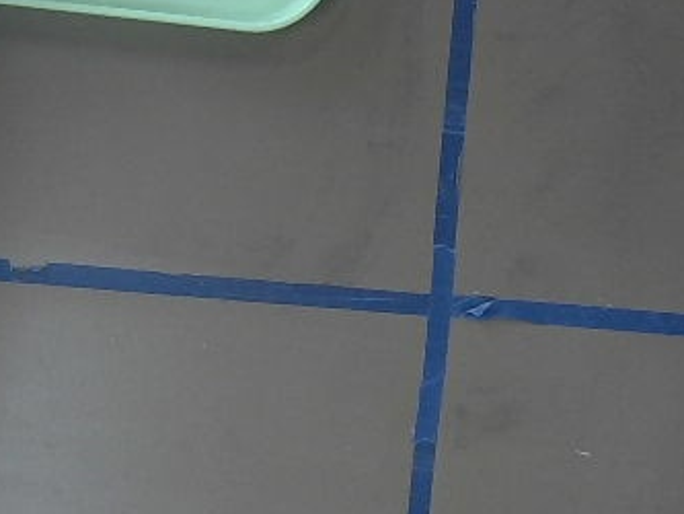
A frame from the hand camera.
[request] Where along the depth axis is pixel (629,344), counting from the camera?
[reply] Approximately 42.9 centimeters.
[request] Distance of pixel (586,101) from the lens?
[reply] Approximately 42.6 centimeters.
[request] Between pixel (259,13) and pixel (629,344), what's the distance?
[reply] Approximately 21.9 centimeters.
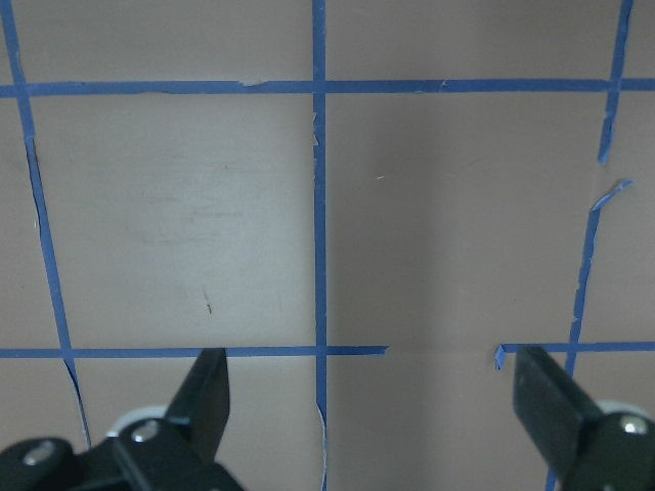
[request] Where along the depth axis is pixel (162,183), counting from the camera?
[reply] Approximately 40.0 centimeters.
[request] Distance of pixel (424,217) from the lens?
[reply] Approximately 41.4 centimeters.
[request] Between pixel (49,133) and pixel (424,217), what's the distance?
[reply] Approximately 31.7 centimeters.
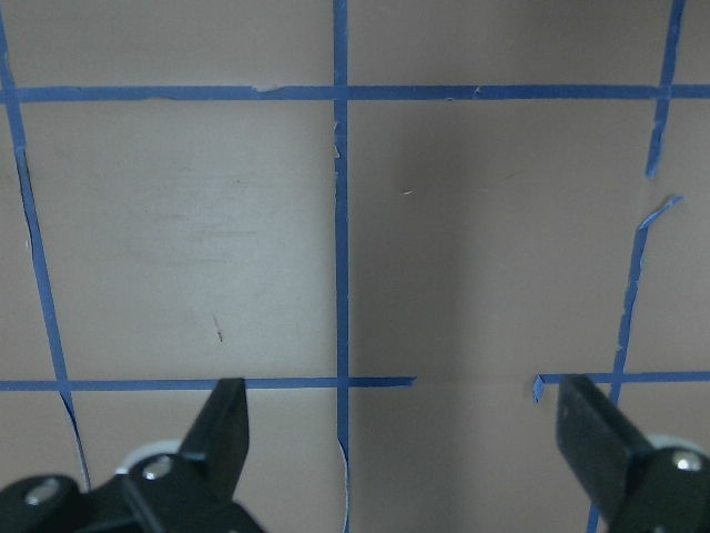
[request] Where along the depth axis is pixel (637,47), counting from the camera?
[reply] Approximately 37.1 centimeters.
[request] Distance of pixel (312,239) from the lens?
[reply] Approximately 40.7 centimeters.
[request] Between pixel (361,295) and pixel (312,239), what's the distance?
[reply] Approximately 6.1 centimeters.
